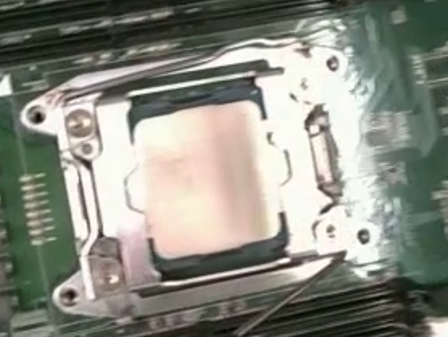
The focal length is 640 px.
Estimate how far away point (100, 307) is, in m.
0.19
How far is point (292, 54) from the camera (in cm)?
20.1
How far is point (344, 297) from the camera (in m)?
0.20
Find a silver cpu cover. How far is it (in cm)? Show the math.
Position in the image: (200, 160)
Edge pixels: (69, 204), (335, 152)
Apparent size = √((335 - 69)² + (204 - 152)²) = 271 px
Real size ≈ 8.3 cm
Distance = focal length · real size / apparent size = 640 · 8.3 / 271 = 19.6 cm
